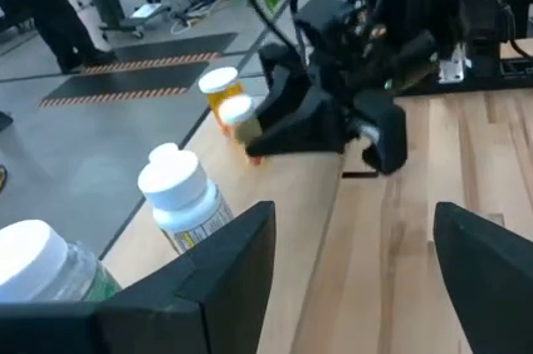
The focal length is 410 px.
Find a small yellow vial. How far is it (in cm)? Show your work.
Position in the image: (219, 85)
Edge pixels: (209, 107), (243, 89)
Span in the image = √((243 − 209)² + (107 − 89)²) = 38 px
Real span ≈ 4.3 cm
Depth = focal length × real span ÷ span in the image = 410 × 4.3 ÷ 38 = 46.4 cm
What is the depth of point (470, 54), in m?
0.69
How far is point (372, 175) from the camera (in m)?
0.59
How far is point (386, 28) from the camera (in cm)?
36.0
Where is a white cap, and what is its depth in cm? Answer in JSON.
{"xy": [4, 271], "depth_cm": 20.0}
